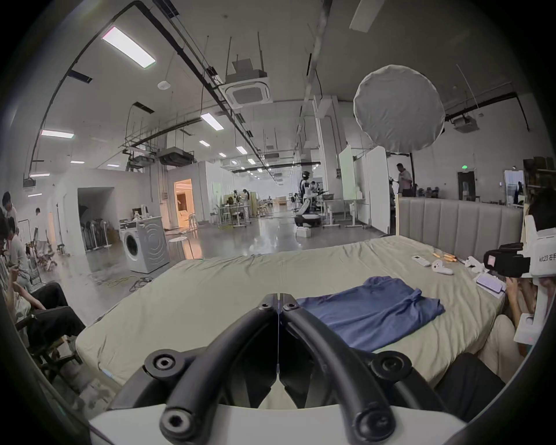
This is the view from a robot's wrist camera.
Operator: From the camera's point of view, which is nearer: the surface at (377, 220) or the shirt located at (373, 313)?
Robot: I'd say the shirt located at (373, 313).
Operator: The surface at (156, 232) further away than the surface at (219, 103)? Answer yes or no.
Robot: No.
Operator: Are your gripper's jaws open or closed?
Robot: Closed, with the tips together
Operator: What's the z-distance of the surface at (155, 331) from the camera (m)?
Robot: Approximately 0.41 m.
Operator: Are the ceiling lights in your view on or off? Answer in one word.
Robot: On
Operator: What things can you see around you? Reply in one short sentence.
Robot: I can see a bed with a blue cloth on it, a padded headboard, a washing machine, a large round disc, ceiling lights and some people.
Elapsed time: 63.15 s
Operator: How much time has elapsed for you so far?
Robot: 63.15 s
